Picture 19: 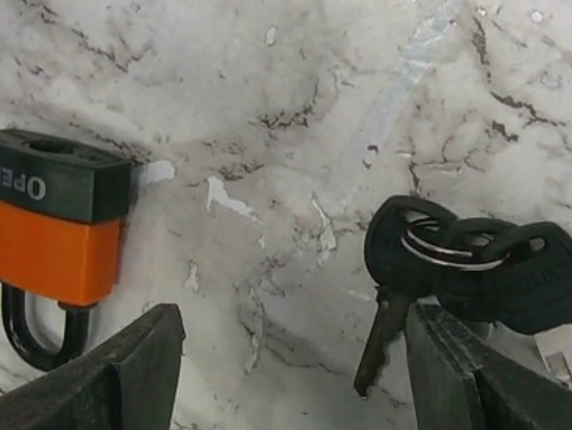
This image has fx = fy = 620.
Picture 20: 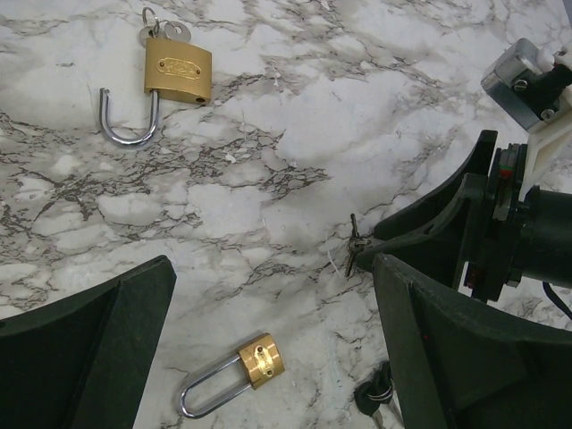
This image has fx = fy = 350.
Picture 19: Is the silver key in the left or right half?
Right.
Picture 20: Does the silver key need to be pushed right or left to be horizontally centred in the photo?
Right.
